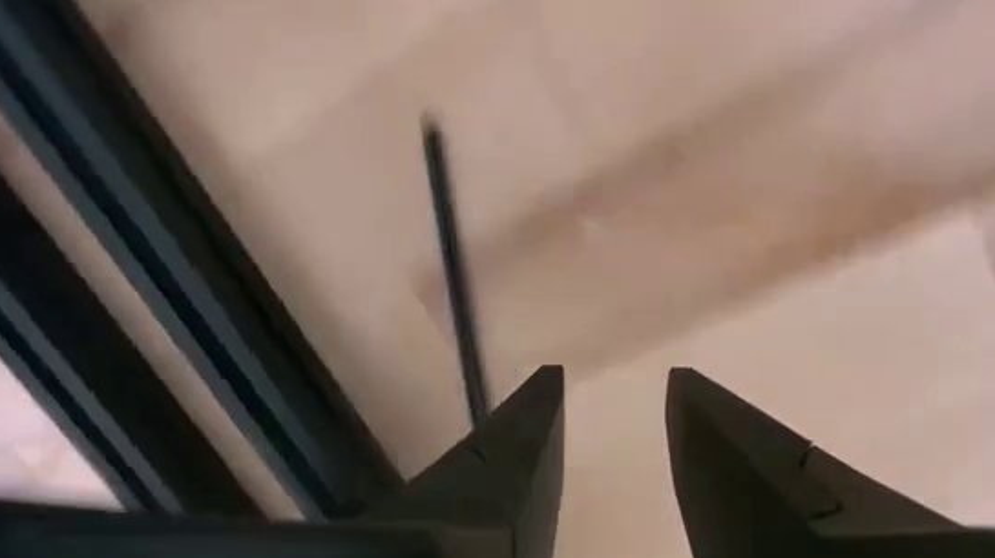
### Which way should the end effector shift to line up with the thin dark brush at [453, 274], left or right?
Looks like left.

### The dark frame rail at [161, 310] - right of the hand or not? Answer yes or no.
no

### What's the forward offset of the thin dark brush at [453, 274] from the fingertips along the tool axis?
Close to 5.1 cm.

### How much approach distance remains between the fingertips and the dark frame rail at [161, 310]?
4.3 cm or so.

